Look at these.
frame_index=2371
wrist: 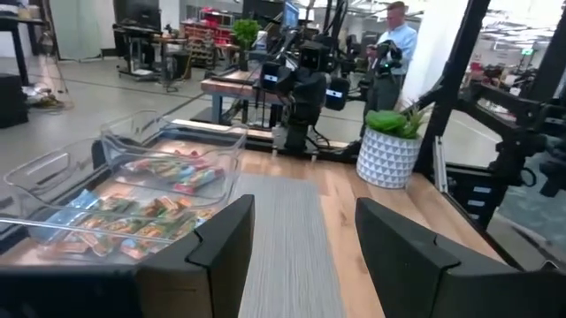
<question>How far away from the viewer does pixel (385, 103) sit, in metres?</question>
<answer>2.12 m</answer>
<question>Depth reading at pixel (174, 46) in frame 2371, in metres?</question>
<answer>5.07 m</answer>
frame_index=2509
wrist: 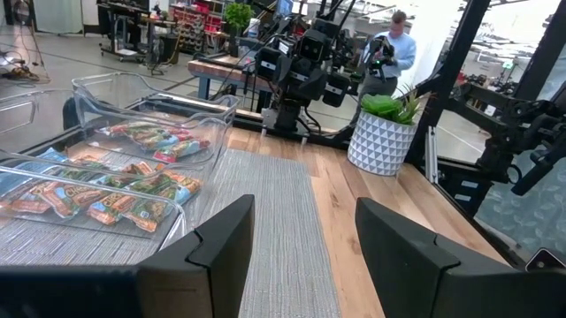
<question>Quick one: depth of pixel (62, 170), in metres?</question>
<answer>0.39 m</answer>
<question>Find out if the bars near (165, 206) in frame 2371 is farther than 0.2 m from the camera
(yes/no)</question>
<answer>yes</answer>
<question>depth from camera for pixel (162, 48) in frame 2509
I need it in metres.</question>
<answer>4.75 m</answer>
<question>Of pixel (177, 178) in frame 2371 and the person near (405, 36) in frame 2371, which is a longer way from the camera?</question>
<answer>the person near (405, 36) in frame 2371</answer>
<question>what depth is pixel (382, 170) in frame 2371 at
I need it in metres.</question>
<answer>0.67 m</answer>
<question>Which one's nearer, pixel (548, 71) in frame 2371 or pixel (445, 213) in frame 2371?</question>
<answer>pixel (445, 213) in frame 2371</answer>
